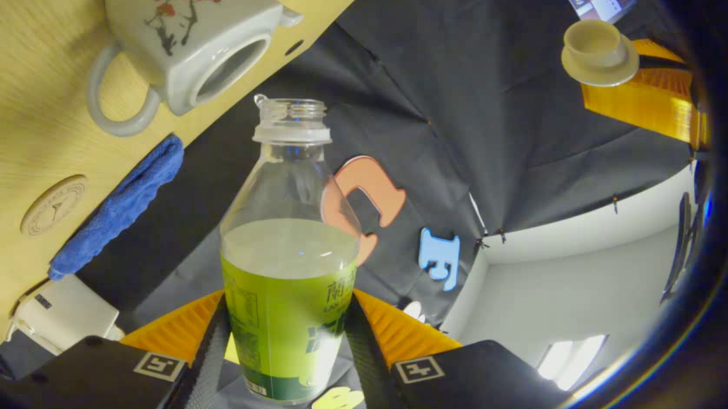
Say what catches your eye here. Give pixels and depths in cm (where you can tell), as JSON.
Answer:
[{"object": "round coaster", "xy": [55, 205]}, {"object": "green-labelled water bottle", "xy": [287, 278]}, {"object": "white teapot", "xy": [188, 30], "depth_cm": 6.1}, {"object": "teapot lid", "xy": [598, 50]}, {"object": "folded blue cloth", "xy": [118, 204], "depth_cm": 31.4}]

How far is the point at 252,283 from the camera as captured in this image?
0.10 meters

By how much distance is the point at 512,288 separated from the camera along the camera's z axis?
95.13 inches

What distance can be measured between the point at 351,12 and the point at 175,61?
891mm

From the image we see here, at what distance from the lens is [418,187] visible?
108.8 cm

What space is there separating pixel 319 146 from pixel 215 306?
9.8 centimetres

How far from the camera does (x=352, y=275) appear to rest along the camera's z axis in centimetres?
11.6

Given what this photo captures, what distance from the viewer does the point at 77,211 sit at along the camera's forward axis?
0.720 ft

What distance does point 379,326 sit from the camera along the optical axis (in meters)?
0.11

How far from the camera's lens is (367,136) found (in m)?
0.90

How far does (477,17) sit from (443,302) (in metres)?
1.38

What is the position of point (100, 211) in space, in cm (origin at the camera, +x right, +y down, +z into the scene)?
(-40.5, 3.1, 28.7)

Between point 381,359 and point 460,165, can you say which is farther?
point 460,165

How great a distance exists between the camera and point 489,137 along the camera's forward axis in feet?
3.21

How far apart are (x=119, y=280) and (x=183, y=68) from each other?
2.168 ft

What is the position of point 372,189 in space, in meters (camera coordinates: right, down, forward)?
(0.028, -0.055, 0.925)

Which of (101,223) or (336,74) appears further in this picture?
(336,74)

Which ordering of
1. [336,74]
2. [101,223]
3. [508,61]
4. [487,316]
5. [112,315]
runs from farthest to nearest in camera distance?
[487,316] → [336,74] → [508,61] → [112,315] → [101,223]
